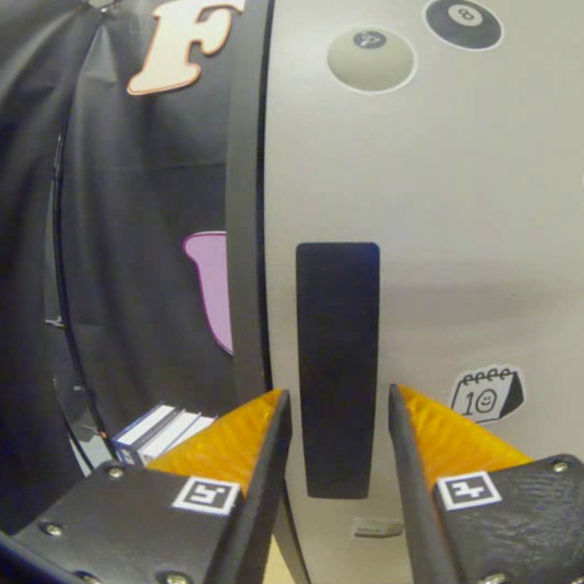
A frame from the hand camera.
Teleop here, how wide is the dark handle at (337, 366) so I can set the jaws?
3.4 cm
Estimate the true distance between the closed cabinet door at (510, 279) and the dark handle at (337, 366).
8.9 cm
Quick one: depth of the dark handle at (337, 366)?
14.7 cm
